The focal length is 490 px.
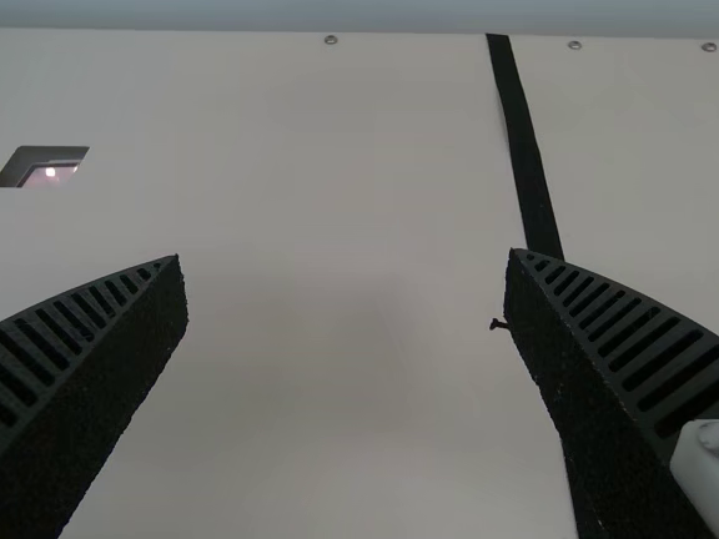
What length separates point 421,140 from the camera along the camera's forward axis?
0.423 meters

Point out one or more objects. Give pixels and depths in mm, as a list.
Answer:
- flat black strip (523, 149): 413 mm

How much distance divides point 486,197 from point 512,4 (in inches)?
12.09

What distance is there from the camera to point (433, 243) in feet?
1.157

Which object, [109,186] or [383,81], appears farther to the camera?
[383,81]

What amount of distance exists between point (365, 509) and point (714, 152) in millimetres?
407

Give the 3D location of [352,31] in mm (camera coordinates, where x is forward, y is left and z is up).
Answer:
(579, 8, 282)

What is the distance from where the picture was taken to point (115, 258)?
352mm

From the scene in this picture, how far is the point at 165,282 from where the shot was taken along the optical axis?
0.373 feet

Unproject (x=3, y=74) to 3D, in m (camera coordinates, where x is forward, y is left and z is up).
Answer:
(0.500, 0.358, 0.196)

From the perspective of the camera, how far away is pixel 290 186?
392 mm

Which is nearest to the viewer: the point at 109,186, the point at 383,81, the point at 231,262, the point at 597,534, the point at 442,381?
the point at 597,534

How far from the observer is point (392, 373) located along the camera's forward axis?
293 millimetres

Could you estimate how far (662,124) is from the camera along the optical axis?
0.430m

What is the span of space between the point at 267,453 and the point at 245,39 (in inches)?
17.48

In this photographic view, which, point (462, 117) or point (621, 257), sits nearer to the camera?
point (621, 257)

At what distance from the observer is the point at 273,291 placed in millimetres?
332

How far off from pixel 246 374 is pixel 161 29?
0.489 m
